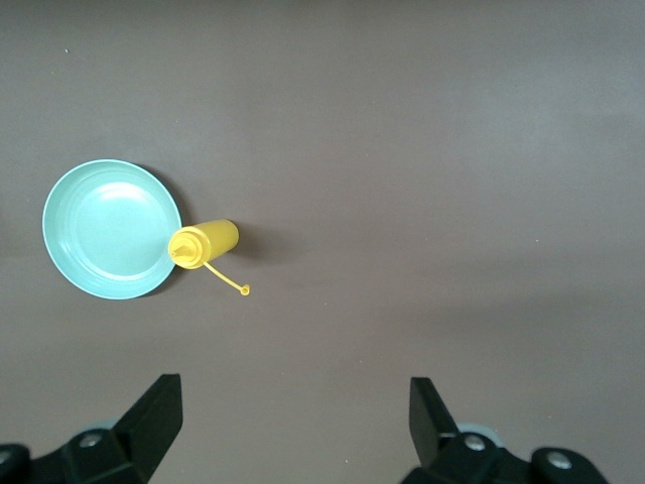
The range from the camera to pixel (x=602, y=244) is 56.1 cm.
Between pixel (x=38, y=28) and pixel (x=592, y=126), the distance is 77.7 cm.
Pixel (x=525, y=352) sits 58.6 cm from the camera.
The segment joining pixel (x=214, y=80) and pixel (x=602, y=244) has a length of 60.1 cm.
